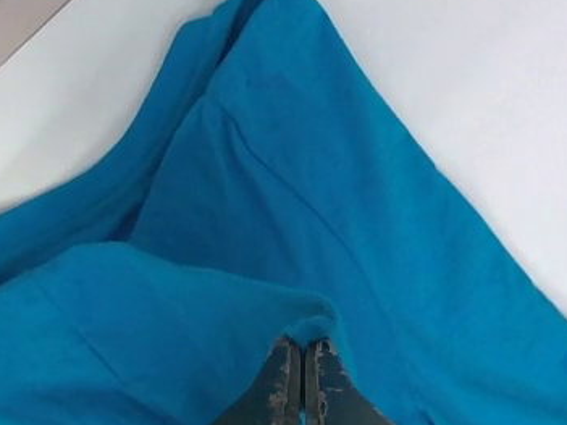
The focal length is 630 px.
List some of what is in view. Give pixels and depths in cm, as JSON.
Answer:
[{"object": "teal cloth", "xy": [323, 193], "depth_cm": 31.2}]

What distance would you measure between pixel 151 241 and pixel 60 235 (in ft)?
0.13

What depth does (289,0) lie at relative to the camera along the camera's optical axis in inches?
11.85

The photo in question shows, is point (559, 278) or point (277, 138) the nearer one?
point (277, 138)

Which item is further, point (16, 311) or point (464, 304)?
point (464, 304)

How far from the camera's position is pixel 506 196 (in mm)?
346

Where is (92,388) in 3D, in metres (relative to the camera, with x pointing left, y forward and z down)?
(0.082, 0.274, 0.075)

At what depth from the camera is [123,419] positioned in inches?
10.76

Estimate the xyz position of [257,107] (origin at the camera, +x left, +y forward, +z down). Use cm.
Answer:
(1.2, 30.0, -4.8)

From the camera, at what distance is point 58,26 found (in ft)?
0.96

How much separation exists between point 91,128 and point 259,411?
22.5 centimetres

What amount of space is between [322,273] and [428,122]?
0.321ft

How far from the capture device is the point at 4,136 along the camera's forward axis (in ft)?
0.94

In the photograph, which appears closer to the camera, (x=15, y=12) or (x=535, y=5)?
(x=15, y=12)

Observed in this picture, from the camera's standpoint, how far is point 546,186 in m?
0.35

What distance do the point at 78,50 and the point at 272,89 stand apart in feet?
0.29

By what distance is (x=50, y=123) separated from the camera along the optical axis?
0.957 ft

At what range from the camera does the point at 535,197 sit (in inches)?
13.80
